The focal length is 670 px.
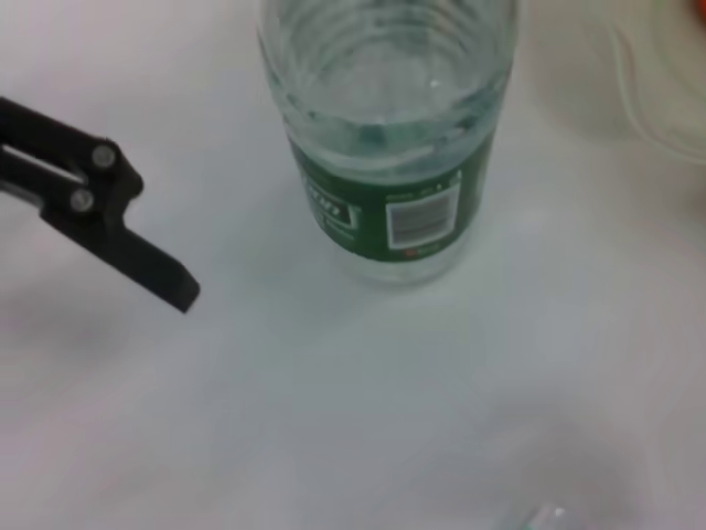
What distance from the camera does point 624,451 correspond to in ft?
0.704

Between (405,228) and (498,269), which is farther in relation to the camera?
(498,269)

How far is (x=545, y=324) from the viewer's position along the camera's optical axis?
0.760 feet

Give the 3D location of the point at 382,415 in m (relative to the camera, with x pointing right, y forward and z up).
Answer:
(0.007, 0.224, -0.050)

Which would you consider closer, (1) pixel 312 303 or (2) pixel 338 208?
(2) pixel 338 208

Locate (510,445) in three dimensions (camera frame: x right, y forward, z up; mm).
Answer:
(48, 218, -58)

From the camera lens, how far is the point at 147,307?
0.800 ft

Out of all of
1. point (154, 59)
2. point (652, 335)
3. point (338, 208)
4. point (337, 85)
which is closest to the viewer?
point (337, 85)

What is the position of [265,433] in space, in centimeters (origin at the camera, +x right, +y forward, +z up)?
(-3.2, 22.4, -5.6)

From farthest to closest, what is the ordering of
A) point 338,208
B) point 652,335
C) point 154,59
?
1. point 154,59
2. point 652,335
3. point 338,208

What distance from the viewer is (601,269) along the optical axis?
238 mm

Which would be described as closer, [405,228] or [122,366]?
[405,228]

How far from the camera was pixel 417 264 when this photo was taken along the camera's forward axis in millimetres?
214

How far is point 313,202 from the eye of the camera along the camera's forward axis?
0.646 ft

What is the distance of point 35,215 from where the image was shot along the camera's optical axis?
26.1 cm

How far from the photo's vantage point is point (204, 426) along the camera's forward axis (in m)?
0.227

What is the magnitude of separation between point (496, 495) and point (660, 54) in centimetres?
17.7

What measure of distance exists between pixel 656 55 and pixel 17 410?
26.9cm

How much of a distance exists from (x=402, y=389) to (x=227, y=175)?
10.7cm

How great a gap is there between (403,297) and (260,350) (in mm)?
54

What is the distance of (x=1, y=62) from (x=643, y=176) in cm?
26.7

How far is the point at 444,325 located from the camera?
0.234 m

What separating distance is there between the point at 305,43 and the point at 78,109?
0.165 meters
